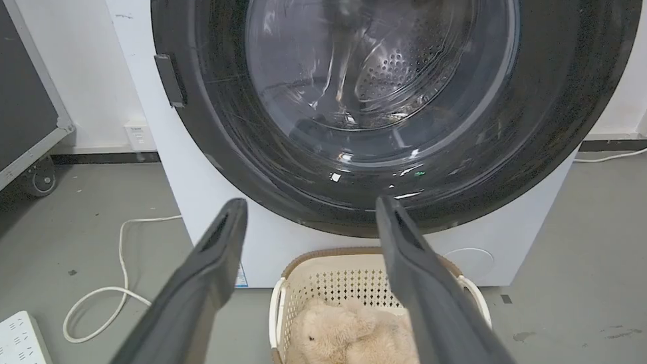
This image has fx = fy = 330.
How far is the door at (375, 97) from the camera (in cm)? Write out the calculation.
Real size ~ 48.2 cm
Edges: (167, 97), (610, 97)
Size in the image = 610 - 167 = 443 px
Distance from the camera = focal length * real size / size in the image = 330 * 48.2 / 443 = 35.9 cm
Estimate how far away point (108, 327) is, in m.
0.642
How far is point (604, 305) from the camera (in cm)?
62.1
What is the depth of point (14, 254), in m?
0.830
